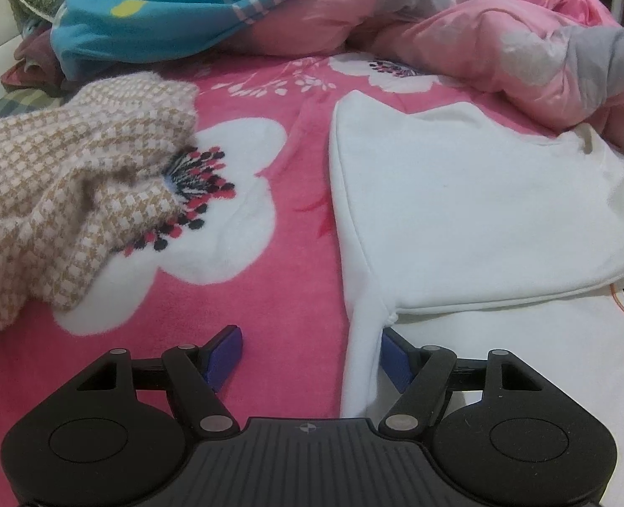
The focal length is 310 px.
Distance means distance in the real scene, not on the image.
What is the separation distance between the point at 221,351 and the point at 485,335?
128 mm

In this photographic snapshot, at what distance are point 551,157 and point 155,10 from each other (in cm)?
50.1

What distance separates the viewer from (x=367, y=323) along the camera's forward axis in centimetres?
14.3

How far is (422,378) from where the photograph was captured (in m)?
0.079

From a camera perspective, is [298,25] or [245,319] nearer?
[245,319]

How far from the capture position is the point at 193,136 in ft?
0.849

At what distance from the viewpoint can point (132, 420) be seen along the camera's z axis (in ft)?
0.178

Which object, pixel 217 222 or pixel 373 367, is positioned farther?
pixel 217 222

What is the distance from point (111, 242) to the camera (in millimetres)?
186

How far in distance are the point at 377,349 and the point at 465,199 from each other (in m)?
0.130

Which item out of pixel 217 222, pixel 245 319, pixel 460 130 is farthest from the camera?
pixel 460 130

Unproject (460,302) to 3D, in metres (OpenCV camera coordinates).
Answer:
(0.078, 0.025, 0.149)

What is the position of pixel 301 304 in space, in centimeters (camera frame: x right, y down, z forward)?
(-0.6, 2.8, 16.7)

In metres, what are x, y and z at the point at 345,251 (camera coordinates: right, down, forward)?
(0.019, -0.001, 0.176)

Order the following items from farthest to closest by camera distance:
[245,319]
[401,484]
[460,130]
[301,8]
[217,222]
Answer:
[301,8]
[460,130]
[217,222]
[245,319]
[401,484]

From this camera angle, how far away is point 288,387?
138 millimetres

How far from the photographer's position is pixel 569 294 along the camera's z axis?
15.1cm

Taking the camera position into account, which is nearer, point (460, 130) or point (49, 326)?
point (49, 326)

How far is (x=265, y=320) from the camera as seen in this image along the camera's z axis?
16.2cm

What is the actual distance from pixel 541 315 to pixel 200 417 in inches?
7.29

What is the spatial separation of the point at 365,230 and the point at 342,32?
36.7 centimetres

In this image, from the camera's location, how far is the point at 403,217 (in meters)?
0.190

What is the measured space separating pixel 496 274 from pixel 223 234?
172 millimetres
